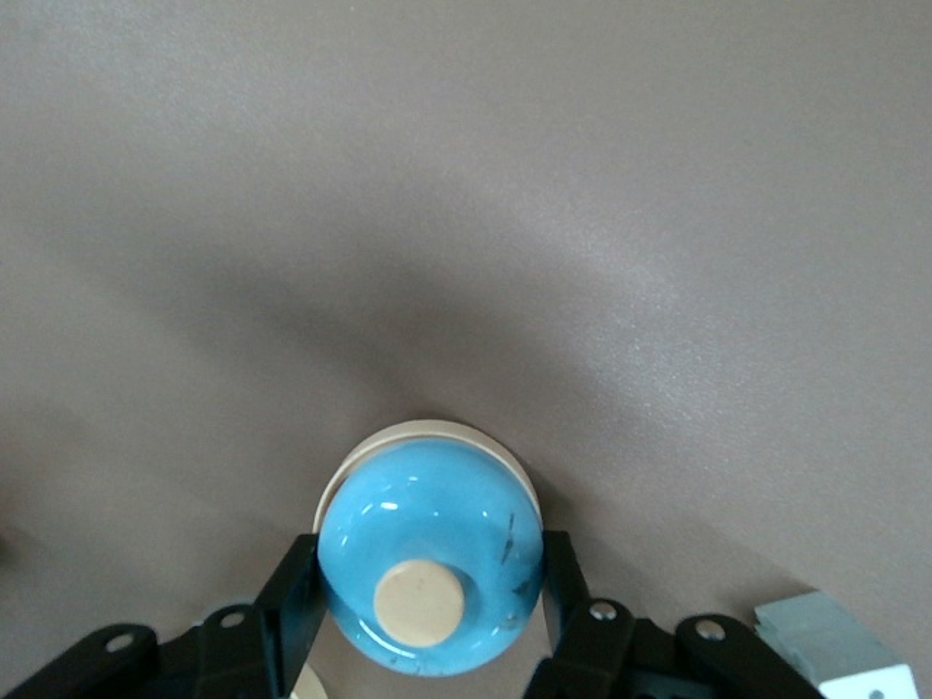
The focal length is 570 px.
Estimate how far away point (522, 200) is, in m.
0.159
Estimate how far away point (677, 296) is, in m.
0.157
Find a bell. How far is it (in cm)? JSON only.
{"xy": [430, 565], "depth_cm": 12.1}
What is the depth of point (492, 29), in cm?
15.6
